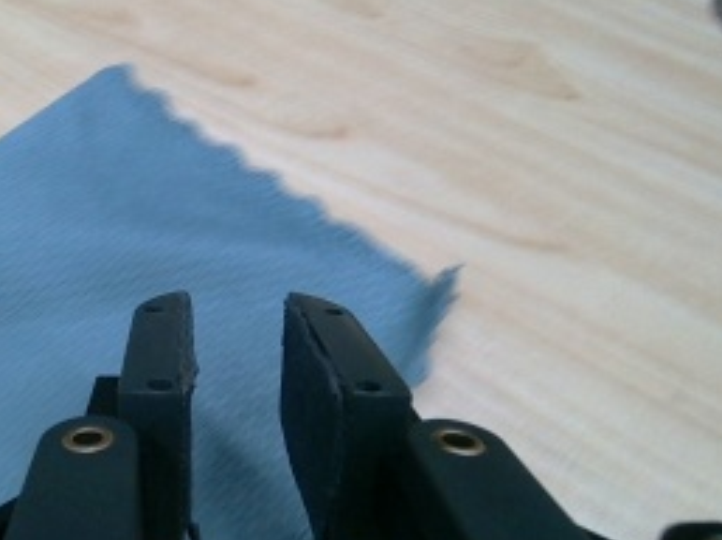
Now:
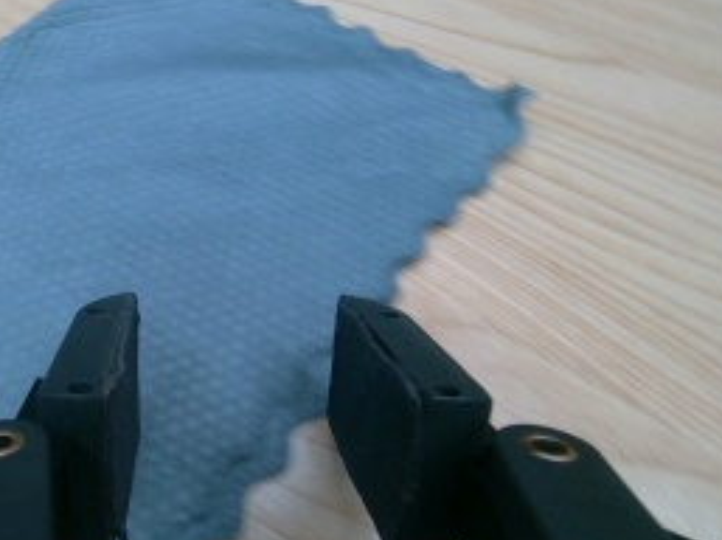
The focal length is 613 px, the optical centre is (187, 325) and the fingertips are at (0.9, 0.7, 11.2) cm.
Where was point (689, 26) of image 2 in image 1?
[635, 209]
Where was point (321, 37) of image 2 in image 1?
[267, 209]
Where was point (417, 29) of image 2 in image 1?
[368, 197]
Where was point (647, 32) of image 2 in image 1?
[594, 213]
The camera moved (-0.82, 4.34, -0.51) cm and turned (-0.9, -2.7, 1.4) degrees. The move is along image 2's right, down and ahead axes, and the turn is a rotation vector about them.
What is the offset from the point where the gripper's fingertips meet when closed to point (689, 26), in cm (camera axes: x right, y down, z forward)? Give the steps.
Same point in image 1: (635, 209)
Lens distortion: small
With the camera's turn undone = (635, 209) rotated by (0.9, 2.7, -1.4) degrees = (679, 183)
Parallax in y = 183 - 26 = 157 px
Pixels from centre = 183 - 325 = -142 px
Depth = (focal length * move down - pixels from centre * move ahead) / parallax = (613 * 4.34 - (-142) * (-0.51)) / 157 = (2660.42 - 72.42) / 157 = 2588 / 157 = 16.5 cm
Right of the camera: about 13.7 cm
Down from the camera: about -8.1 cm
From the fingertips = (right, down, depth) - fingertips = (13.7, -8.1, 16.5) - (0.9, 0.7, 11.2) = (12.8, -8.8, 5.3) cm
If I closed now, would that point be between the fingertips? no
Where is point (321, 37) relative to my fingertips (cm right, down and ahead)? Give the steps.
Same point in image 1: (267, 209)
Lens distortion: small
With the camera's turn undone = (267, 209) rotated by (0.9, 2.7, -1.4) degrees = (294, 196)
Parallax in y = 196 - 37 = 159 px
Pixels from centre = 196 - 325 = -129 px
Depth = (focal length * move down - pixels from centre * move ahead) / parallax = (613 * 4.34 - (-129) * (-0.51)) / 159 = (2660.42 - 65.79) / 159 = 2594.63 / 159 = 16.3 cm
Right of the camera = (x - centre x) * depth / focal length = (321 - 187) * 16.3 / 613 = 3.6 cm
Down from the camera = (y - centre y) * depth / focal length = (37 - 325) * 16.3 / 613 = -7.7 cm
From the fingertips = (right, down, depth) - fingertips = (3.6, -7.7, 16.3) - (0.9, 0.7, 11.2) = (2.7, -8.4, 5.1) cm
If I closed now, would that point be between the fingertips? no
